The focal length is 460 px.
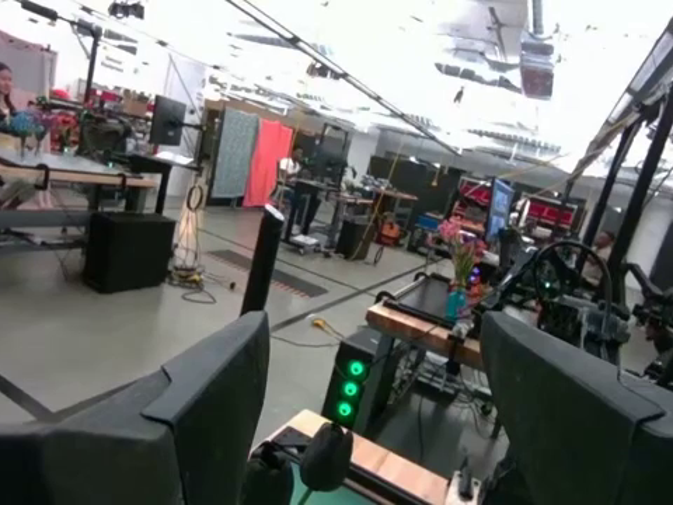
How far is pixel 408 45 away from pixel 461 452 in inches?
177.47

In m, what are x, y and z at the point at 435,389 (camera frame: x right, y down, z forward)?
(0.610, 0.843, 2.787)

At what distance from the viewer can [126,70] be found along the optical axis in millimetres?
4968

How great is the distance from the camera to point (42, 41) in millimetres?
3923

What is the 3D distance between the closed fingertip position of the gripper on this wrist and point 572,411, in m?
0.047

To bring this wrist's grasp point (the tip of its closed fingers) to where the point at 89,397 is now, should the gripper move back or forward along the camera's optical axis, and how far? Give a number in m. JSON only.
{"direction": "forward", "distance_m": 2.085}

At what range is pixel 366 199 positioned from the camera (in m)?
5.845

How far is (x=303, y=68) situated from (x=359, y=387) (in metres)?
4.498

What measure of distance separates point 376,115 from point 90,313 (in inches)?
157.81

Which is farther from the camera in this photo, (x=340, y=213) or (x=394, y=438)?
(x=340, y=213)

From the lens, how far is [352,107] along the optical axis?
5.675m

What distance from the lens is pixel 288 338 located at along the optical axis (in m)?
3.427

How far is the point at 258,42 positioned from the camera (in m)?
5.510

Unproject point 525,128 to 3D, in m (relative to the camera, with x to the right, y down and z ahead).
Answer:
(2.191, -1.441, 5.247)

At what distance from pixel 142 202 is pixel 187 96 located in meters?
2.113

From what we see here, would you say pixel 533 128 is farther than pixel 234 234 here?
No

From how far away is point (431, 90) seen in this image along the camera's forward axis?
17.866 feet

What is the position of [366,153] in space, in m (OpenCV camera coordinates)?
(0.393, -1.285, 5.918)

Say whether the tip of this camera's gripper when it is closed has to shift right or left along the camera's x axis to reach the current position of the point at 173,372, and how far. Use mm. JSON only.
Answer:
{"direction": "left", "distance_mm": 37}

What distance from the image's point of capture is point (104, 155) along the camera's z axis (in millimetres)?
3740

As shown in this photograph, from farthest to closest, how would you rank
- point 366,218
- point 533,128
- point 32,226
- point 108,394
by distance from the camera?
point 366,218 > point 533,128 > point 32,226 > point 108,394

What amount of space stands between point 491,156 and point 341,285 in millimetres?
2425

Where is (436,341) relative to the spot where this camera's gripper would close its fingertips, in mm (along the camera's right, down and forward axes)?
(362, 311, 1572)

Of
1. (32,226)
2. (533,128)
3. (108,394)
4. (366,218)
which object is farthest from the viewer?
(366,218)

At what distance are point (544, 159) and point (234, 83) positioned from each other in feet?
12.747

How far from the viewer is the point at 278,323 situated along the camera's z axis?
3.648 m

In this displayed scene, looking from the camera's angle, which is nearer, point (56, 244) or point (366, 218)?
point (56, 244)
